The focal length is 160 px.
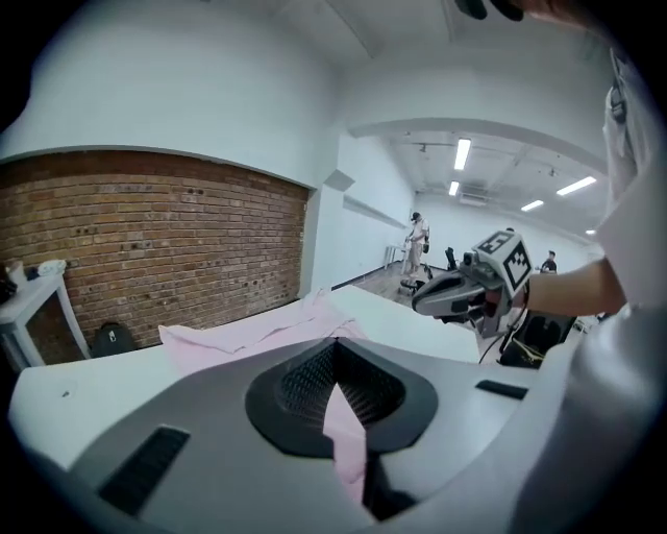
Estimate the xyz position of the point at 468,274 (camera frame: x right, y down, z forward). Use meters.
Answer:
(0.214, 0.019, 0.206)

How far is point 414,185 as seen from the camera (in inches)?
207.58

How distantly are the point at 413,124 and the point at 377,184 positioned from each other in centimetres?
170.3

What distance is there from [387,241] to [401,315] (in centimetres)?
404.4

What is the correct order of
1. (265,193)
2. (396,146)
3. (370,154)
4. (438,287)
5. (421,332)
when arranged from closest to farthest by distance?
1. (438,287)
2. (421,332)
3. (265,193)
4. (370,154)
5. (396,146)

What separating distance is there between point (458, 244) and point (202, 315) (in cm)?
704.9

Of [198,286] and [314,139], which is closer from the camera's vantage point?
[198,286]

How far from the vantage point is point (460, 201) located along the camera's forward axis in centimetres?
476.4

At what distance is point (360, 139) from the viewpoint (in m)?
2.017

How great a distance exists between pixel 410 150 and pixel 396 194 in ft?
3.774

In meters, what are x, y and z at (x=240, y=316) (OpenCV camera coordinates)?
(-0.907, 0.518, 1.349)

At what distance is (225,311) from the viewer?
47.77 inches

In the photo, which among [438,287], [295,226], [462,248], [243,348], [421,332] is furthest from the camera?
[462,248]

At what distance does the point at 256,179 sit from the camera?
1.173 metres

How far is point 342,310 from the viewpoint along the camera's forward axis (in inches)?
21.45

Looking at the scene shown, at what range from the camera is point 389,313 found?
0.574m

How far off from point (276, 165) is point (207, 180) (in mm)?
557

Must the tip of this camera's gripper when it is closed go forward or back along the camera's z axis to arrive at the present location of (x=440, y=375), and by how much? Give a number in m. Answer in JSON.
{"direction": "back", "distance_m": 0.059}

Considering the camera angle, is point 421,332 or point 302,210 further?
point 302,210

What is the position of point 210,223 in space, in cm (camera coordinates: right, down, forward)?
(-91.7, -29.1, 97.1)

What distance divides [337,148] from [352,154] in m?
0.265

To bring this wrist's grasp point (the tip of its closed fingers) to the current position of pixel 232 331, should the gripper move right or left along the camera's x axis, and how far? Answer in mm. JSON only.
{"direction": "left", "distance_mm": 253}

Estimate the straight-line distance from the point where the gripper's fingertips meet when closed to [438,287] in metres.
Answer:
0.205

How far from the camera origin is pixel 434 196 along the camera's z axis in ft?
17.344

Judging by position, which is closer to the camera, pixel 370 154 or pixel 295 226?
pixel 295 226

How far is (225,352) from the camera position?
0.870ft

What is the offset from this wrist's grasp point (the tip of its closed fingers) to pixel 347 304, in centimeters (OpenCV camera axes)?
(4.5, 10.8, 49.6)
